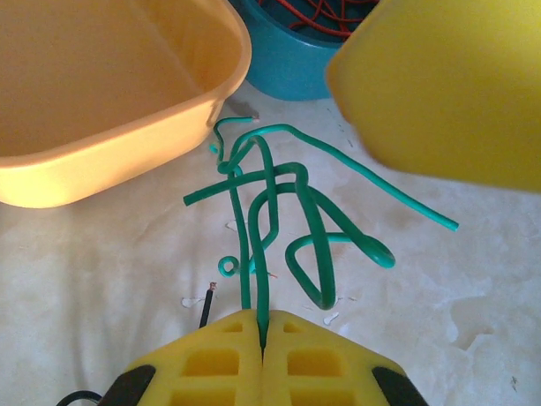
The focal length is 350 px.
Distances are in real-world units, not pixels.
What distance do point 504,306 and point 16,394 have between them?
28.6 centimetres

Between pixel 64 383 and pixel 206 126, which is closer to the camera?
pixel 64 383

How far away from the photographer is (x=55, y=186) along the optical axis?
0.492 feet

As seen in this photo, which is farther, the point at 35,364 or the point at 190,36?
the point at 190,36

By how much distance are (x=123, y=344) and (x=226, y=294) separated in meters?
0.06

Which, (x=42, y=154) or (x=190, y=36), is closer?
(x=42, y=154)

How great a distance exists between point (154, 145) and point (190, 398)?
0.432 ft

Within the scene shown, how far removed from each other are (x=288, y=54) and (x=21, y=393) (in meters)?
0.22

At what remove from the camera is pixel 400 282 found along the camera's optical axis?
8.83 inches

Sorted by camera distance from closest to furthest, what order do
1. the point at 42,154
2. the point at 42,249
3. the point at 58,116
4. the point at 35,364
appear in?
the point at 42,154
the point at 35,364
the point at 42,249
the point at 58,116

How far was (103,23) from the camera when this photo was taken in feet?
0.78

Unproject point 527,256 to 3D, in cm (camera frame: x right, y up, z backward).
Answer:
(19.5, -4.0, -26.7)

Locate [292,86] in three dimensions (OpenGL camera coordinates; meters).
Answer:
(0.015, 0.082, -0.245)

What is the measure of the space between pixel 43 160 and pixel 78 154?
1.2 centimetres

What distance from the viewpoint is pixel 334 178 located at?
0.24 metres

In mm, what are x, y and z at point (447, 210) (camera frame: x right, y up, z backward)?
(133, -6, -263)

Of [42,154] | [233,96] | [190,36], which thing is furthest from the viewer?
[233,96]

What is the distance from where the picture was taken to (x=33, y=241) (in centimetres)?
17.1

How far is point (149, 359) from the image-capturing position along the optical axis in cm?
6.6

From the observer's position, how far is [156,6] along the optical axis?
0.24 meters

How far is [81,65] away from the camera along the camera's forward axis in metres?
0.22

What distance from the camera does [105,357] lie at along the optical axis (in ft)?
0.52

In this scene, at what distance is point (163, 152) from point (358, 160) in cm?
14.3
